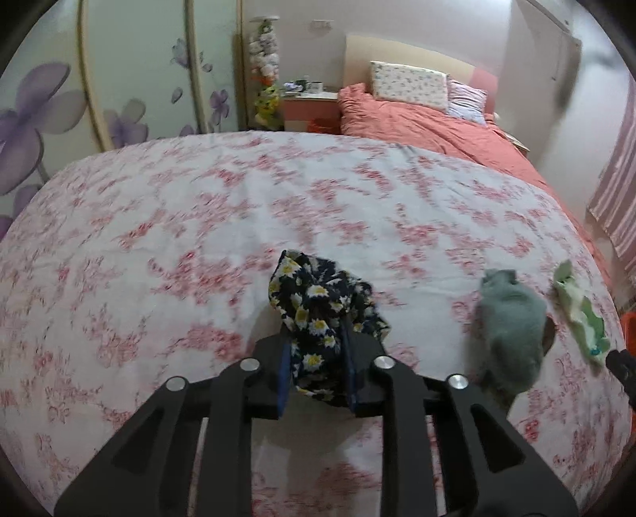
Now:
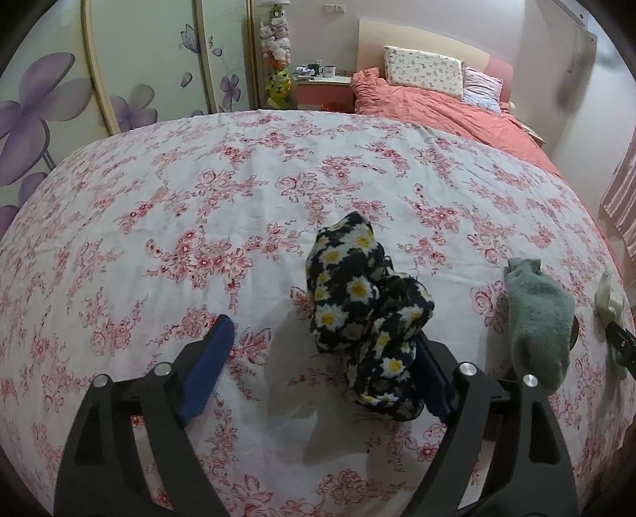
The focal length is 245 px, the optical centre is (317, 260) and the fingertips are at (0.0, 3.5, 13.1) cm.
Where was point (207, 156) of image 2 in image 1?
[202, 178]
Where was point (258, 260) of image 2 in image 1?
[256, 278]
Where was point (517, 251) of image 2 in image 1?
[494, 262]
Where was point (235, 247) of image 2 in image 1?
[234, 266]
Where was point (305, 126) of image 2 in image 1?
[294, 148]
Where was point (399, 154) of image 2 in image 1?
[383, 175]
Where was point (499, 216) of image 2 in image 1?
[478, 230]
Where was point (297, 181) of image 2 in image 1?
[288, 204]
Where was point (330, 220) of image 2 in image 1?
[319, 241]
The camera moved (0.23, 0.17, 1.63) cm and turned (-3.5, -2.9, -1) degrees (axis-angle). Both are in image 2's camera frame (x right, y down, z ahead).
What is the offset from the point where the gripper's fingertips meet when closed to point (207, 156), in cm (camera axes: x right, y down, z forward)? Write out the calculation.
Match in image 1: (202, 178)
Lens distortion: too large to triangulate
Estimated depth: about 21.8 cm
Right of the camera: about -11.3 cm
Down from the camera: about -10.6 cm
From the fingertips = (right, down, depth) - fingertips = (-11.3, -10.6, 21.8) - (0.0, 3.5, 13.1) = (-11.3, -14.1, 8.7) cm
Is that point where the fingertips would close? no
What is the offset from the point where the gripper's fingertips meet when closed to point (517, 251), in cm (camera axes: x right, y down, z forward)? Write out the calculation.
Match in image 1: (494, 262)
Lens distortion: too large to triangulate
Estimated depth: about 15.2 cm
Right of the camera: about 16.6 cm
Down from the camera: about -0.7 cm
From the fingertips = (right, down, depth) - fingertips = (16.6, -0.7, 15.2) - (0.0, 3.5, 13.1) = (16.6, -4.2, 2.1) cm
Is that point where the fingertips would close? no
